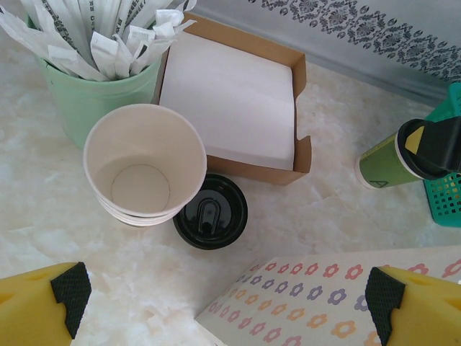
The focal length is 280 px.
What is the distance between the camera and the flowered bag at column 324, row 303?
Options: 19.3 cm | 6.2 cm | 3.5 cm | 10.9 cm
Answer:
19.3 cm
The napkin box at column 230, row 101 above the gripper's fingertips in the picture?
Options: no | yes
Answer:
yes
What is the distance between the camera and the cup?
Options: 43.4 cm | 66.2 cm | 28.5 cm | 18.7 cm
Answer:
43.4 cm
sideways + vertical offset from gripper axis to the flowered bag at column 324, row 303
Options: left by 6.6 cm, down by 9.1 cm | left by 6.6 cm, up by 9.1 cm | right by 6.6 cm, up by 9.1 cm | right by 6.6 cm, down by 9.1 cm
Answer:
right by 6.6 cm, down by 9.1 cm
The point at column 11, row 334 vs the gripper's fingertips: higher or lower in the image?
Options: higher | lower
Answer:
lower
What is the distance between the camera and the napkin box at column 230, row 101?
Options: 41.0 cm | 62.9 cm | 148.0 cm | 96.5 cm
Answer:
41.0 cm
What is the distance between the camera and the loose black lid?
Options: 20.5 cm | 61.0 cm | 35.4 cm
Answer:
35.4 cm
